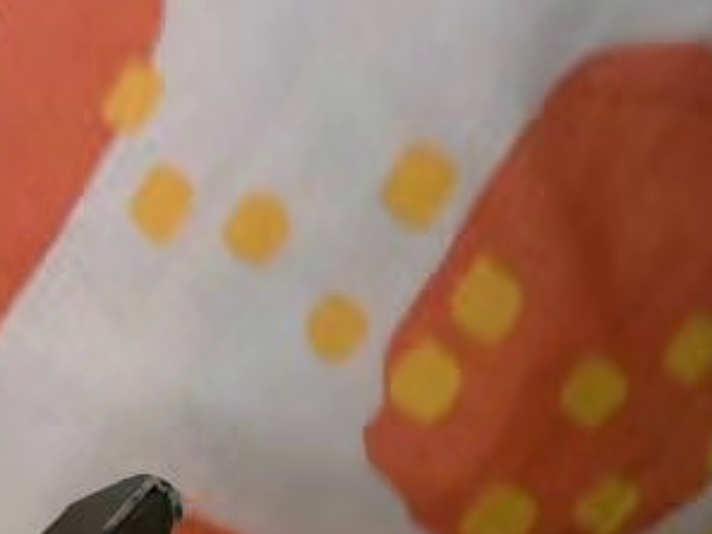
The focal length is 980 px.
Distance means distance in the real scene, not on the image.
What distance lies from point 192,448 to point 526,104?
6.1 cm

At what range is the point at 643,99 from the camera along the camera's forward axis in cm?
11.8

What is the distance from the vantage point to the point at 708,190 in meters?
0.12

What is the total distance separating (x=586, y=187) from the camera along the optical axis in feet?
0.39

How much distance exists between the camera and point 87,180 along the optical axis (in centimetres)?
13.3

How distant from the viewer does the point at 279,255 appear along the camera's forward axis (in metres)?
0.12

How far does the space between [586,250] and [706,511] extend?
0.04m

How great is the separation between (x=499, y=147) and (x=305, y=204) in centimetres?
2.5

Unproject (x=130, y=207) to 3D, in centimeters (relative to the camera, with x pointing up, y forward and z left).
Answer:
(0.7, 13.1, 2.9)

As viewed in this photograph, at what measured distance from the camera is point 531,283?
120 mm

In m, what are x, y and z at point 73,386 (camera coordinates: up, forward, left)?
(-0.016, 0.132, 0.038)

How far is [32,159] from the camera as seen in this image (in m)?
0.14

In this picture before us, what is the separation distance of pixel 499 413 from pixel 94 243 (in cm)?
5.8

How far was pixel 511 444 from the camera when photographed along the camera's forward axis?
0.407 feet

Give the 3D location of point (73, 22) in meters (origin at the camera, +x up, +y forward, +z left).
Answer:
(0.032, 0.136, 0.037)

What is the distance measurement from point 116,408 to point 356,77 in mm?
53

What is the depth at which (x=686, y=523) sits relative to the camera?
0.443 feet

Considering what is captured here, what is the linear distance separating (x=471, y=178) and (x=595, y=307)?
22 mm
